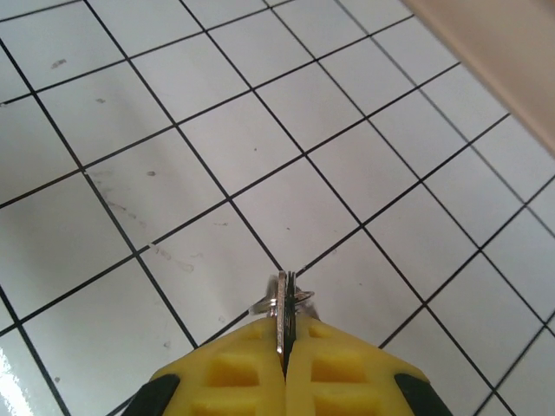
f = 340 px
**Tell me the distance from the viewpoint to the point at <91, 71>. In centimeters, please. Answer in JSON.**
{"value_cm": 36.2}

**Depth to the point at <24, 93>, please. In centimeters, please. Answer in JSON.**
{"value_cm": 33.8}

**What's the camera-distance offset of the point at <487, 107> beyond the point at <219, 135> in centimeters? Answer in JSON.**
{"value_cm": 10.1}

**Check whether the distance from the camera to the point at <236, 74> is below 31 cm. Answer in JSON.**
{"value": false}

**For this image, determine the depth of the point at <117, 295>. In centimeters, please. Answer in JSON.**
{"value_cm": 28.9}

